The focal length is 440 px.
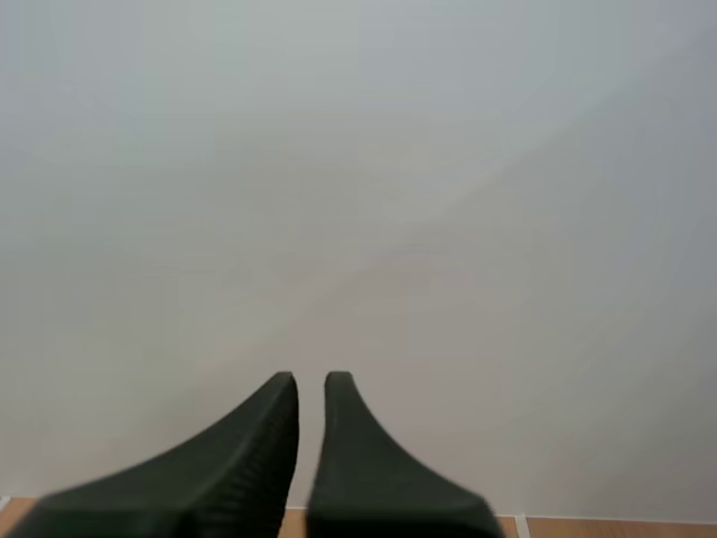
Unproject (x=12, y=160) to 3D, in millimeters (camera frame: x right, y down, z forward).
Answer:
(-253, -82, 312)

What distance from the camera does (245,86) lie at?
280mm

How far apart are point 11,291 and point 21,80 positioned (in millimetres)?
188

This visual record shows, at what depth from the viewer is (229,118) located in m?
0.290

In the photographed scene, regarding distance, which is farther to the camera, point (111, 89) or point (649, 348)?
point (649, 348)

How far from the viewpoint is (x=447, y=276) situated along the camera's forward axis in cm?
34.1

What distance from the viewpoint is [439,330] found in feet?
1.202

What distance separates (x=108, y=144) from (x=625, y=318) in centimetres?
41.6

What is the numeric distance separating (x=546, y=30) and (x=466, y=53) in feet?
0.156

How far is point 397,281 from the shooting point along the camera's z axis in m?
0.346

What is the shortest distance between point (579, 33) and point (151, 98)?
27.2 centimetres

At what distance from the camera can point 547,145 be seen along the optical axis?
0.288 m

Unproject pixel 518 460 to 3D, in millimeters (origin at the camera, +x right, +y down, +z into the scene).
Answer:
(160, 191, 441)

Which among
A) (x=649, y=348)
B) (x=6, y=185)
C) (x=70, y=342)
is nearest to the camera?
(x=6, y=185)

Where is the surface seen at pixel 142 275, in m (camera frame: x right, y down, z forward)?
(-0.181, 0.001, 0.357)

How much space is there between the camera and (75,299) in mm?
374

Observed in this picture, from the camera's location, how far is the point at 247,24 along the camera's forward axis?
26.2 centimetres

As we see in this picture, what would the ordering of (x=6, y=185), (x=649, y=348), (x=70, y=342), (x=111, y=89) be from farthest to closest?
1. (x=70, y=342)
2. (x=649, y=348)
3. (x=6, y=185)
4. (x=111, y=89)

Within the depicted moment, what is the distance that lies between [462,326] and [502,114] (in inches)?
6.66

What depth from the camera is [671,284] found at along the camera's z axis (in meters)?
0.332

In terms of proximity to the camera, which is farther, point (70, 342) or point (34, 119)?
point (70, 342)

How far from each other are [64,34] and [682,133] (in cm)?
39.9

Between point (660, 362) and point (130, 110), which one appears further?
point (660, 362)
